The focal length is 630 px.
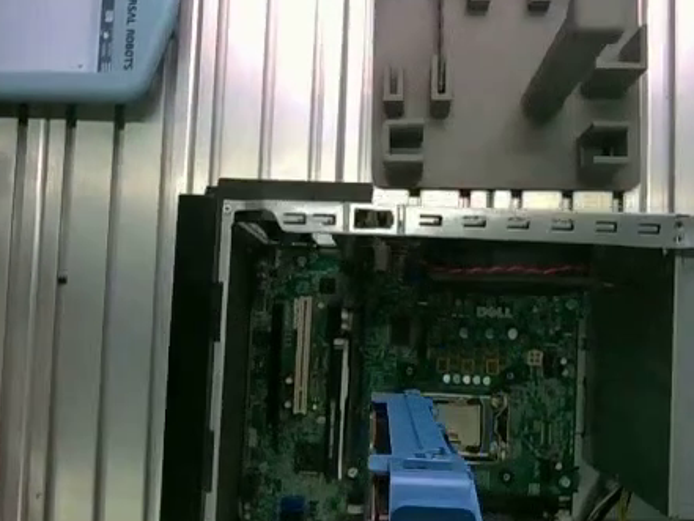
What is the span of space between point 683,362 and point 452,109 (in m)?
0.266

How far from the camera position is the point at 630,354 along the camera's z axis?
373mm

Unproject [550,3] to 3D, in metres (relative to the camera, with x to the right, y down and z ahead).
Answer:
(0.157, -0.198, 0.487)

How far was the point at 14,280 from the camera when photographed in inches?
20.23

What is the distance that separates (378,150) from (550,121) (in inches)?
5.34

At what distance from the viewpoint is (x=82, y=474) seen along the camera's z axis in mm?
489

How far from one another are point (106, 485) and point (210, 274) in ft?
0.868

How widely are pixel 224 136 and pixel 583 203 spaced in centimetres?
28.8

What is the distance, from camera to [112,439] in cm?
49.0

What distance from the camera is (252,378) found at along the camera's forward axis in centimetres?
46.8

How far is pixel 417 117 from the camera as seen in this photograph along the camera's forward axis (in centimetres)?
49.2

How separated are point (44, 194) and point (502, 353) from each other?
385 mm

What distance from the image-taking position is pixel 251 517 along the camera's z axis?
0.454 m

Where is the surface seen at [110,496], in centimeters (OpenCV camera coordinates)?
(-18.5, 18.5, 48.5)

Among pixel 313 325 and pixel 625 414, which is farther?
pixel 313 325

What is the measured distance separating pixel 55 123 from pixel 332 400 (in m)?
0.318

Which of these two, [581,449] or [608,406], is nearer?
[608,406]

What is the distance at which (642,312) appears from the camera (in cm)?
35.7

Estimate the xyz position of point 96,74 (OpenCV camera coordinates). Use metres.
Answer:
(-0.187, -0.138, 0.486)

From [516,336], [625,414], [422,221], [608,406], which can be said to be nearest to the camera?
[422,221]

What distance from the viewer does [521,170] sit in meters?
0.483

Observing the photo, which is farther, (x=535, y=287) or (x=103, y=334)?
(x=103, y=334)

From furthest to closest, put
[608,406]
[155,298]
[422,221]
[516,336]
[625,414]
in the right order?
1. [155,298]
2. [516,336]
3. [608,406]
4. [625,414]
5. [422,221]
